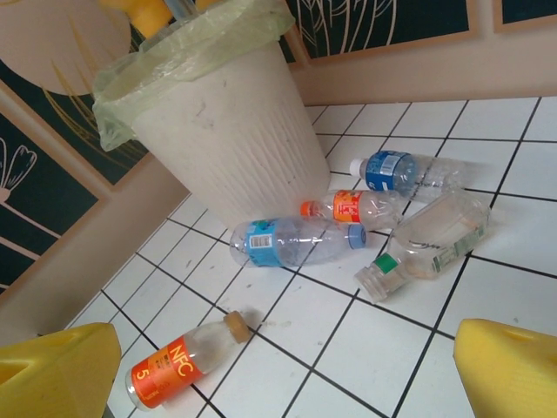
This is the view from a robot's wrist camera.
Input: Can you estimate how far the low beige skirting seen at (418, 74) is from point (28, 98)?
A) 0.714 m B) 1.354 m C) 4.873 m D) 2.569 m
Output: A
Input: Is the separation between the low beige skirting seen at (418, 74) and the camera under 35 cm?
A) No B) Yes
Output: A
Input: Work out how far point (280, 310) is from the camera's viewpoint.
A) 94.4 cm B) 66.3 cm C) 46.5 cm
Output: C
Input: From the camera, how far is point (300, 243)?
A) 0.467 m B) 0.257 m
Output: A
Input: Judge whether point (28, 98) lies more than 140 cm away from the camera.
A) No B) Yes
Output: A
